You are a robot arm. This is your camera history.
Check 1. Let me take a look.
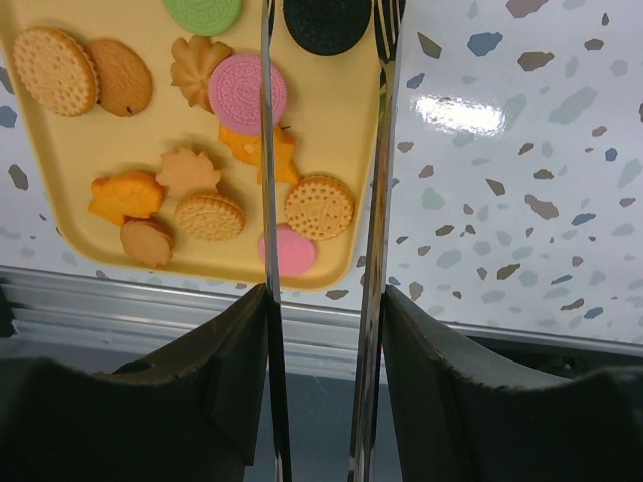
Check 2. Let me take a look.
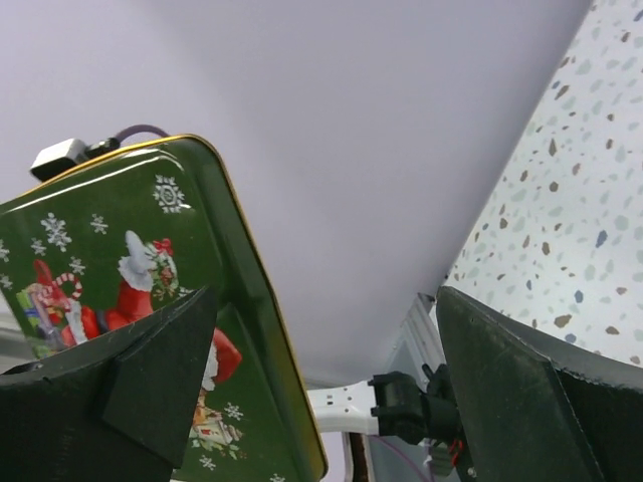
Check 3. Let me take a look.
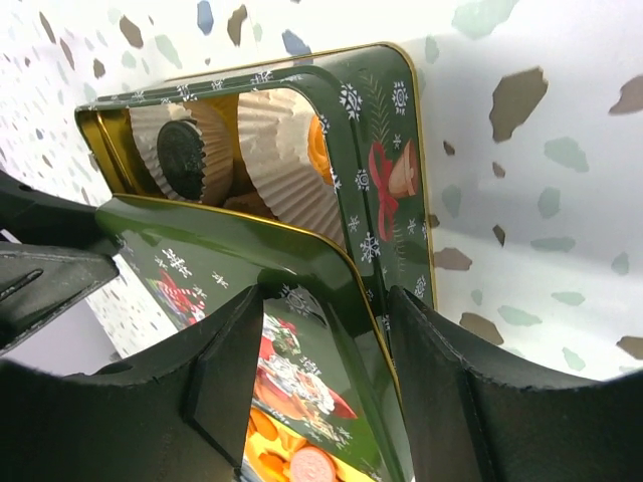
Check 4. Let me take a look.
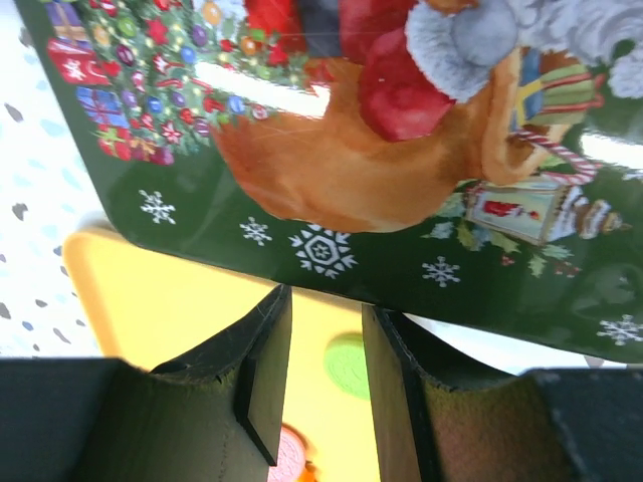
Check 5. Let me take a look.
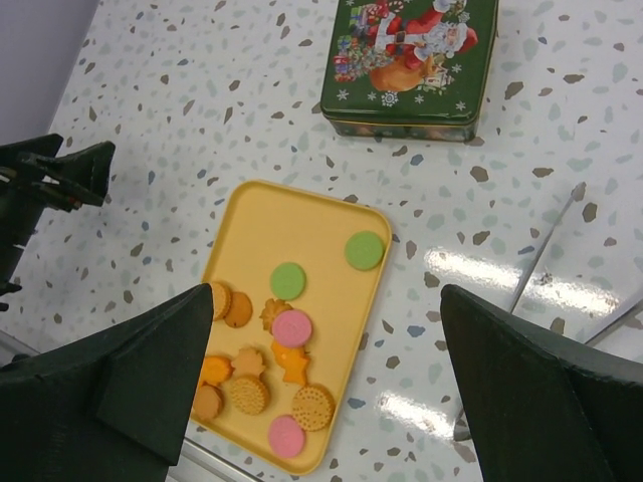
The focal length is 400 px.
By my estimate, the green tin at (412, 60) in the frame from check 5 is 40.8 cm from the camera.
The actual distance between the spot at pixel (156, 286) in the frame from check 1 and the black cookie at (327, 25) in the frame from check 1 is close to 25.1 cm.
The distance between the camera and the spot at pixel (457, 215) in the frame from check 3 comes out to 16.0 cm.
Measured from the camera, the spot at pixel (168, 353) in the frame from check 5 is 10.8 cm away.
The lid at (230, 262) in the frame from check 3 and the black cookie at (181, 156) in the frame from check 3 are 7.9 cm apart.
